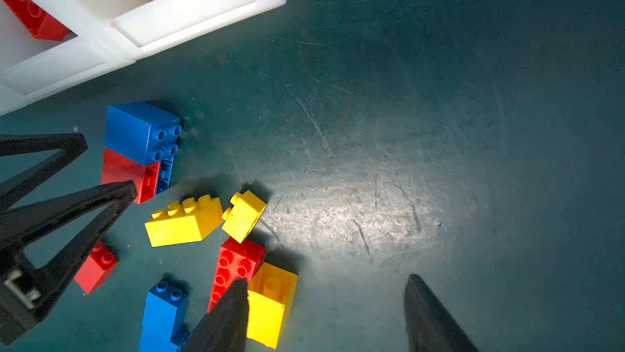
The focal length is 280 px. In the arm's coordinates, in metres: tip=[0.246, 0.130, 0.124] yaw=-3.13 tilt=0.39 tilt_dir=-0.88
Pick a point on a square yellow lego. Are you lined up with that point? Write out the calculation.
Square yellow lego: pixel (242, 216)
Going straight down, the gripper lands at: (354, 182)
Error right in the image ~ -0.084 m
Error up in the image ~ -0.027 m
Image right, in the arm's axes = (cos(yaw), sin(yaw)) = (cos(-3.13), sin(-3.13)) = (-1.000, -0.012)
Image up, in the arm's axes = (-sin(yaw), cos(yaw)) = (0.012, -1.000)
Move = error right * image right + error up * image up = -0.084 * (-1.000, -0.012) + (-0.027) * (0.012, -1.000) = (0.084, 0.028) m
Goal = tip + move = (0.246, 0.130) + (0.084, 0.028) = (0.330, 0.158) m
Length of the move = sqrt(0.084**2 + 0.028**2) = 0.089 m
Lined up (within 0.02 m)? 0.089 >= 0.02, so no
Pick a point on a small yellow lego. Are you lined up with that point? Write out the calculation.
Small yellow lego: pixel (179, 224)
Going straight down, the gripper lands at: (354, 182)
Error right in the image ~ -0.129 m
Error up in the image ~ -0.032 m
Image right, in the arm's axes = (cos(yaw), sin(yaw)) = (cos(-3.13), sin(-3.13)) = (-1.000, -0.012)
Image up, in the arm's axes = (-sin(yaw), cos(yaw)) = (0.012, -1.000)
Move = error right * image right + error up * image up = -0.129 * (-1.000, -0.012) + (-0.032) * (0.012, -1.000) = (0.129, 0.034) m
Goal = tip + move = (0.246, 0.130) + (0.129, 0.034) = (0.375, 0.164) m
Length of the move = sqrt(0.129**2 + 0.034**2) = 0.133 m
Lined up (within 0.02 m)? 0.133 >= 0.02, so no
